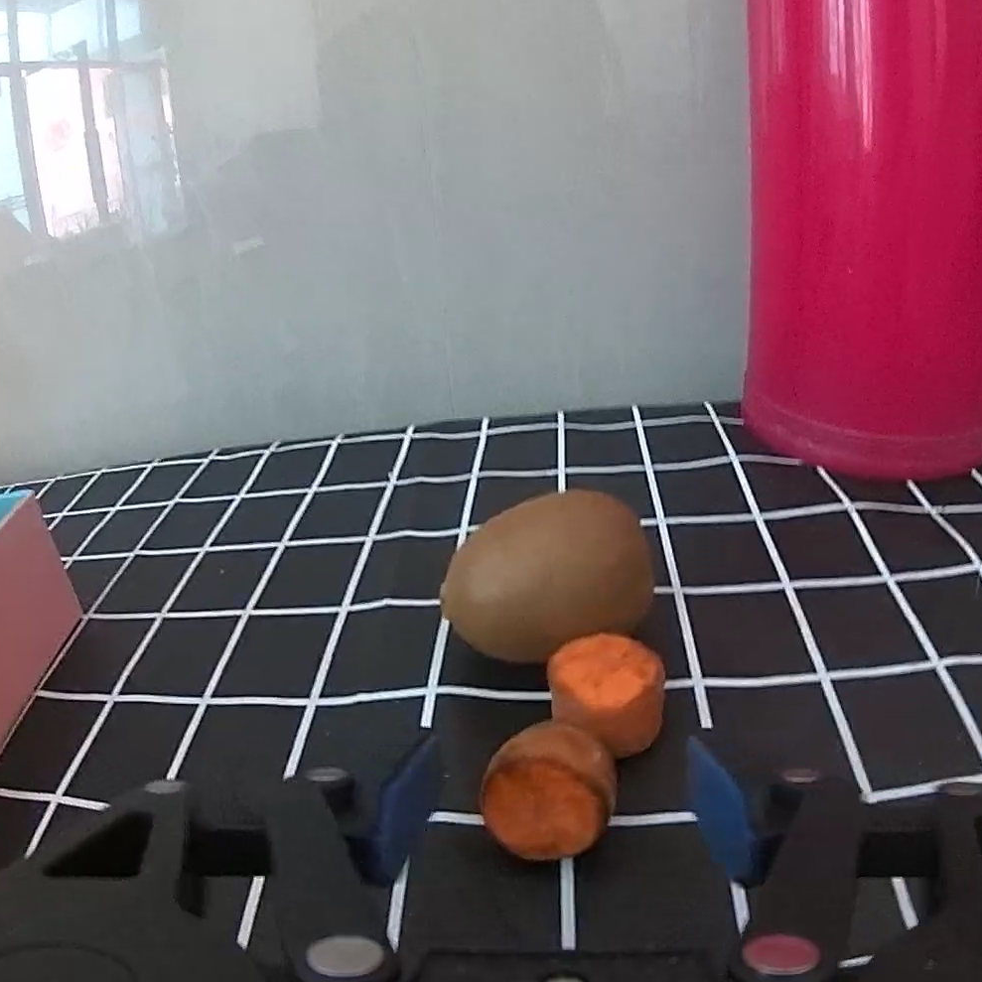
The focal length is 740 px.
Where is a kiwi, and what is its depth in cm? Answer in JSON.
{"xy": [563, 568], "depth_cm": 20.0}
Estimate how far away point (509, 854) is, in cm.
16.8
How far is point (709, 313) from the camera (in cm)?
39.1
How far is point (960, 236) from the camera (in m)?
0.256
